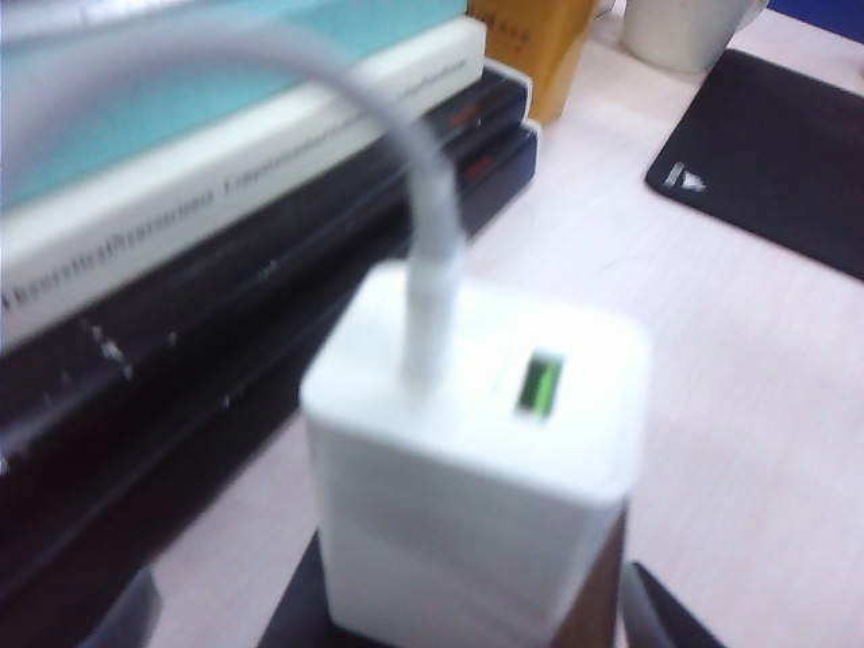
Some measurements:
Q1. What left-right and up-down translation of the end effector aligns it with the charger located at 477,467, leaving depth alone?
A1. 1.3 centimeters right, 2.9 centimeters up

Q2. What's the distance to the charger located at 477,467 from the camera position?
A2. 7.3 centimeters

